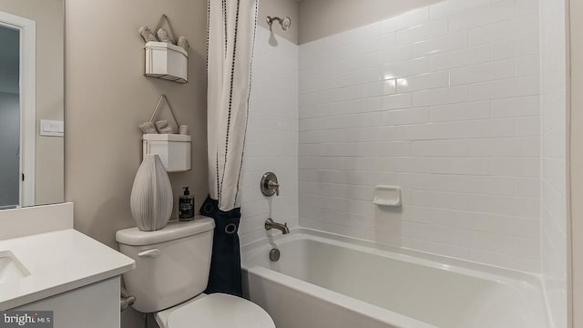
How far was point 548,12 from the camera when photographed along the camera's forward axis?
3.43 feet

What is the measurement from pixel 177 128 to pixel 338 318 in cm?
121

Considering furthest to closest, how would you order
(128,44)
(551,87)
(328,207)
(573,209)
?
(328,207) → (128,44) → (551,87) → (573,209)

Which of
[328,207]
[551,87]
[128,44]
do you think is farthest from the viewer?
[328,207]

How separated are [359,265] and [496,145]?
3.54ft

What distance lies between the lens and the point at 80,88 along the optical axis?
1133 mm

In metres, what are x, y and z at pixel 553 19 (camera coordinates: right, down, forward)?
(0.92, -0.51, 0.95)

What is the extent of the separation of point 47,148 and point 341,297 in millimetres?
1347

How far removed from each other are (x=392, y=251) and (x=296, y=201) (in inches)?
31.9

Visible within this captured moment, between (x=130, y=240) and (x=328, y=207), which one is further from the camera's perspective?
(x=328, y=207)

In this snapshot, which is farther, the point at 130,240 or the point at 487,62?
the point at 487,62

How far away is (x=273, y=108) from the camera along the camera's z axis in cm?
200

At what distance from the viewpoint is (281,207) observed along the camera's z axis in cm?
206

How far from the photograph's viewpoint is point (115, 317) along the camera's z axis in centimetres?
70

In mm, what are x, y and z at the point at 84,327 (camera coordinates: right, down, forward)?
(-496, 391, 642)

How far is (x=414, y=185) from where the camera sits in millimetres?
1675

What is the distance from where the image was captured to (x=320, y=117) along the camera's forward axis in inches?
82.8

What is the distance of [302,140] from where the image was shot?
2.20m

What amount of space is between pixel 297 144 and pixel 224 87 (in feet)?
3.22

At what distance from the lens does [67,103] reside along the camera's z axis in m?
1.10

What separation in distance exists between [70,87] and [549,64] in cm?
190

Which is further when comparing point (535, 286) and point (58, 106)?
point (535, 286)

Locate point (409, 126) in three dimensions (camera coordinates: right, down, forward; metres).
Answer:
(0.74, -0.24, 1.69)
